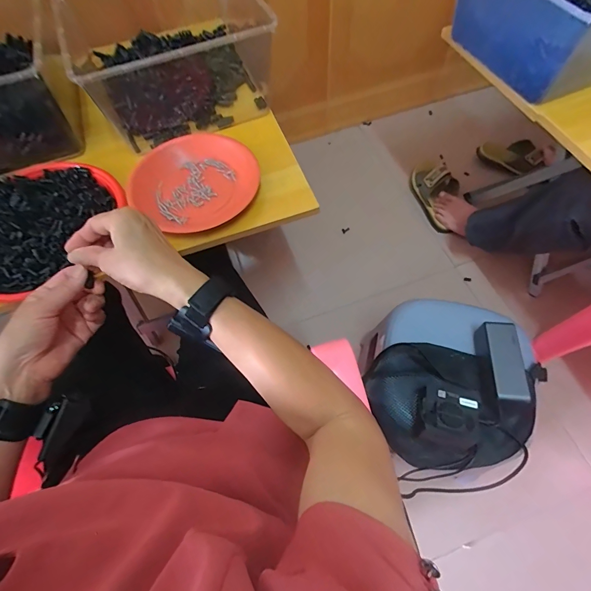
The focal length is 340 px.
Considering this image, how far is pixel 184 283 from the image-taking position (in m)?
0.31

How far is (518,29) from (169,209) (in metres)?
0.63

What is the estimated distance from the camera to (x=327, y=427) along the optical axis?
0.943 ft

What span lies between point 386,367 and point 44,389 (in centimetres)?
48.3

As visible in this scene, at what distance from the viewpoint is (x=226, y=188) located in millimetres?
536

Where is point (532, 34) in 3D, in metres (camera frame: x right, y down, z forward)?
(0.371, -0.410, 0.540)

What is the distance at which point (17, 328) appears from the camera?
31.5cm

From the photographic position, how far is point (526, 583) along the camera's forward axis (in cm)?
73.4

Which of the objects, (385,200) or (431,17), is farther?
(385,200)

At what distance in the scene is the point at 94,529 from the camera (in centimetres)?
23.0

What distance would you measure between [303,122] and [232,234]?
0.87m

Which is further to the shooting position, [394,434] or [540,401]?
[540,401]

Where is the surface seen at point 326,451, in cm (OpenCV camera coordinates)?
(2.4, 11.9, 26.3)

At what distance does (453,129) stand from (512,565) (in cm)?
152.4

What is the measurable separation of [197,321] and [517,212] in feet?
2.50

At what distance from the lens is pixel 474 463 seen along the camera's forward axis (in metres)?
0.53

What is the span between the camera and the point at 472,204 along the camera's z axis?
40.85 inches

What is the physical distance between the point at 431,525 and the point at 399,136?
4.567ft

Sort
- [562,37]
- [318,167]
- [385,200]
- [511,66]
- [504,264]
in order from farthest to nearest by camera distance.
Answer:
[385,200] > [318,167] > [504,264] > [511,66] > [562,37]

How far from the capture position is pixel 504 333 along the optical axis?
0.56m

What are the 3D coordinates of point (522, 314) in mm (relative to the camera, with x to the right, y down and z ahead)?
(638, 55, 966)

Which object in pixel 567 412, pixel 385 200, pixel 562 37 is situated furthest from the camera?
pixel 385 200
